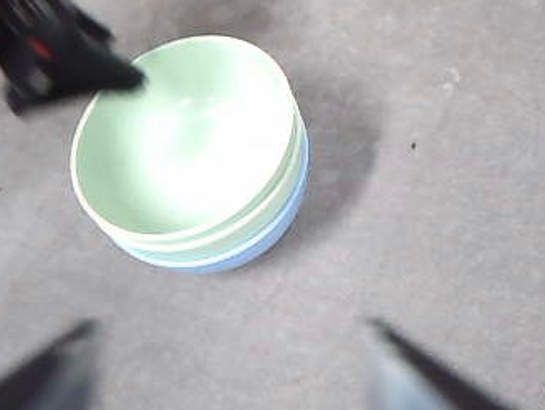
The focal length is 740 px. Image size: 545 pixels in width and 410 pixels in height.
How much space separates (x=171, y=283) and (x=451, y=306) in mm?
171

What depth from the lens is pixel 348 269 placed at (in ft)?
1.47

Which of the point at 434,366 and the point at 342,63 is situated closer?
the point at 434,366

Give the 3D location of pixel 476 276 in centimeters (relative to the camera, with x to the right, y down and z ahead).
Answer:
(11.4, 4.0, 42.9)

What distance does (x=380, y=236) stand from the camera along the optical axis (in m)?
0.45

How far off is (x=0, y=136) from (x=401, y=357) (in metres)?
0.51

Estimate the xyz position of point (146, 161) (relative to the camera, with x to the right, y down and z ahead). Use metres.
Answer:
(-0.080, -0.027, 0.470)

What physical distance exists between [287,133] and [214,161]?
0.09m

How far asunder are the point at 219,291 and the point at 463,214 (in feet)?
0.50

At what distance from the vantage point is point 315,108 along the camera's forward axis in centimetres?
50.4

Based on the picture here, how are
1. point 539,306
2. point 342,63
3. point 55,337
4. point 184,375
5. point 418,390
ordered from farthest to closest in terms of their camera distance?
point 342,63 > point 55,337 > point 184,375 > point 539,306 > point 418,390

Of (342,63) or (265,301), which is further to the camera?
(342,63)

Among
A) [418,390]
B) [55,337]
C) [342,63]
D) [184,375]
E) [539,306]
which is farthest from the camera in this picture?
[342,63]

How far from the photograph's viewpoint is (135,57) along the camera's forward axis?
567 millimetres

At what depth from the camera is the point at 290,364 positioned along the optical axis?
0.43 meters

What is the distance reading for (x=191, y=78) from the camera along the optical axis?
1.533 ft

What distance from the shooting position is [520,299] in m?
0.42

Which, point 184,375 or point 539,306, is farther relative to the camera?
point 184,375

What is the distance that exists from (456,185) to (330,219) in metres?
0.08

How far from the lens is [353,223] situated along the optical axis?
1.513ft

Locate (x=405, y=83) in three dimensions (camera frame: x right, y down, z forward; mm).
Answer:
(87, -80, 496)

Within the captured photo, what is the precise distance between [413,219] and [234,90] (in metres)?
0.14

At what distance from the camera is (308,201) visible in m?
0.47
